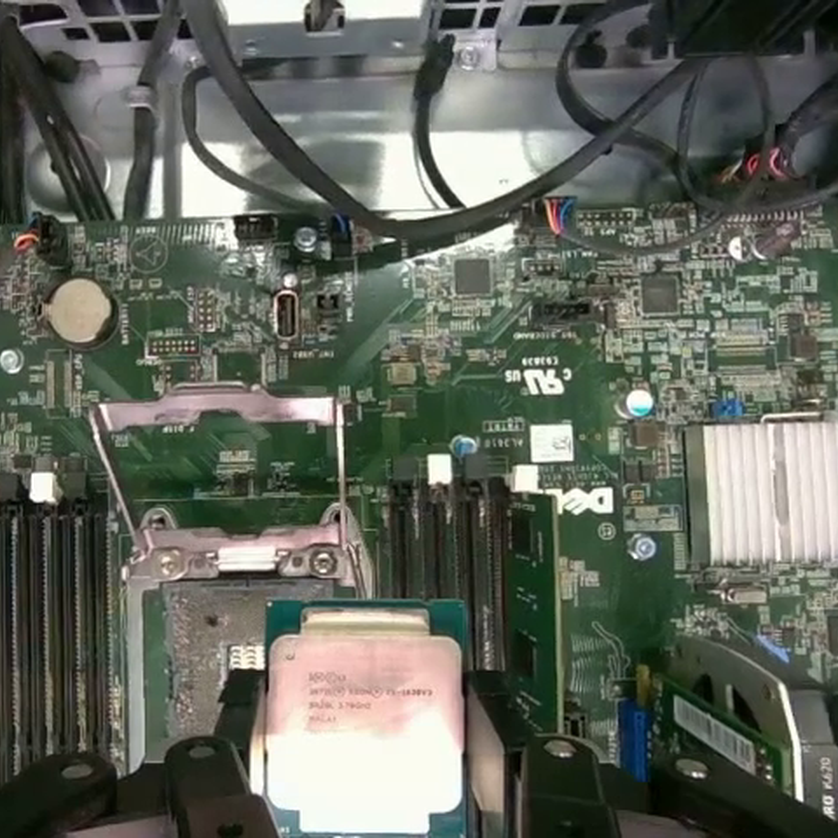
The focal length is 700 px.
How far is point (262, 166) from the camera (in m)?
0.234
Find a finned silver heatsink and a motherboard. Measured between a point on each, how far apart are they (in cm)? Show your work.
Finned silver heatsink: pixel (770, 484), depth: about 20.3 cm
Motherboard: pixel (514, 423), depth: about 21.4 cm
Offset across the image: about 7.6 cm
Depth offset = 21.4 - 20.3 = 1.1 cm
Distance = sqrt(offset across the image^2 + depth offset^2) = sqrt(7.6^2 + 1.1^2) = 7.7 cm
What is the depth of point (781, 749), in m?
0.140
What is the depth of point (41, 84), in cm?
23.0
